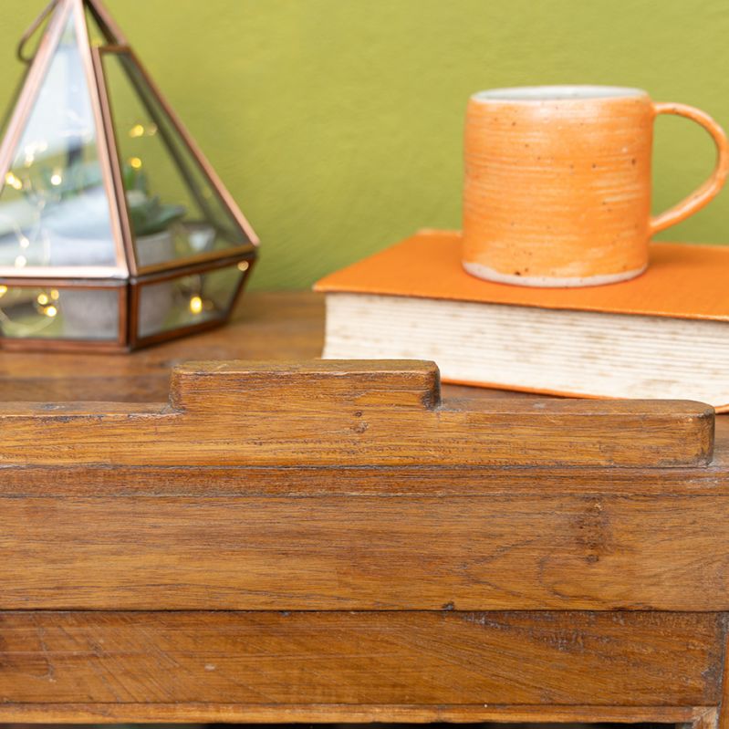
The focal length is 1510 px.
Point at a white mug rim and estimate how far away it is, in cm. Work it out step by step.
Position in the image: (557, 93)
Endpoints: (471, 97), (646, 91)
Size in pixels = √((646 - 471)² + (97 - 91)²) = 175 px
True size ≈ 8.0 cm
Distance from the camera = focal length × true size / size in pixels = 1510 × 8.0 / 175 = 69.0 cm
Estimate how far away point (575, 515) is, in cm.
57.7
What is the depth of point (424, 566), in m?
0.584
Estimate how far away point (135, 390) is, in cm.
65.3
